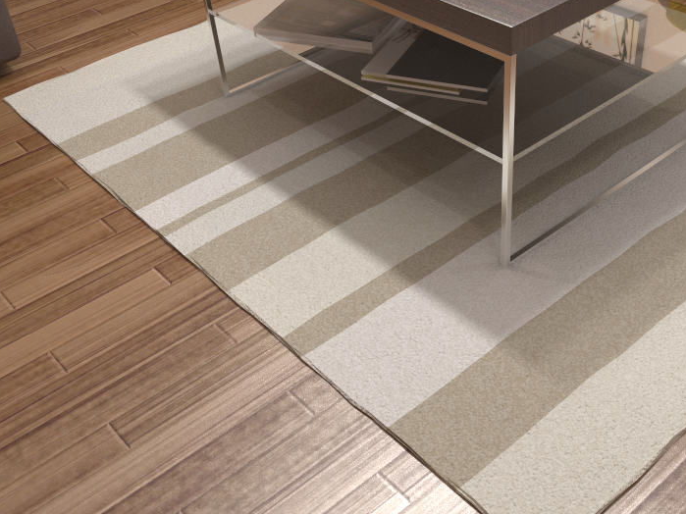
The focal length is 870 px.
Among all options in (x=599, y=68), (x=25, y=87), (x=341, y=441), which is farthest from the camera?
(x=25, y=87)

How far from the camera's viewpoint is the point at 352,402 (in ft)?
5.26

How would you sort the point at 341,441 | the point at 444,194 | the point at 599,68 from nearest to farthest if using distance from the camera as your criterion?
the point at 341,441 → the point at 599,68 → the point at 444,194

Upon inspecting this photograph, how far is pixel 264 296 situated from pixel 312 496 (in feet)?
1.69

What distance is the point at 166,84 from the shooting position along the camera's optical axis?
2635 millimetres

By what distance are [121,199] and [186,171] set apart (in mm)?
182

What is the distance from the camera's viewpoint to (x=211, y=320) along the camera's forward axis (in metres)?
1.82

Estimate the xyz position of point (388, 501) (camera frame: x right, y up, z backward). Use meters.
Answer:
(0.07, -0.40, -1.44)

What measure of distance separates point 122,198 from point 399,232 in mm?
712

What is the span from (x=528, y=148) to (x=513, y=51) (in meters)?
0.25

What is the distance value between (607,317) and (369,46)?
89cm

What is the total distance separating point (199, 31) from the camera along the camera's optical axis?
2.92 metres

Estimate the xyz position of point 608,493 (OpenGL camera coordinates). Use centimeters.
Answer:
(43, -38, -139)

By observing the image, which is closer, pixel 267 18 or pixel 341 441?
pixel 341 441

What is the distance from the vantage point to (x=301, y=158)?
7.39 ft

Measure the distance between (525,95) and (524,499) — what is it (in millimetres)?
893

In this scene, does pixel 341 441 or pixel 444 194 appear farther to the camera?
pixel 444 194

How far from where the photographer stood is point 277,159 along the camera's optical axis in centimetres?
226

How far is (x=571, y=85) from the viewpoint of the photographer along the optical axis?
6.21 ft

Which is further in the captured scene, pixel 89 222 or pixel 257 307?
pixel 89 222

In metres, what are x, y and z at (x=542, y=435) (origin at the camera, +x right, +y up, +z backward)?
(0.35, -0.31, -1.49)

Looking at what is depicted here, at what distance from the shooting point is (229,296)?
1.87 metres

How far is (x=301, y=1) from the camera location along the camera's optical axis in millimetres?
2340
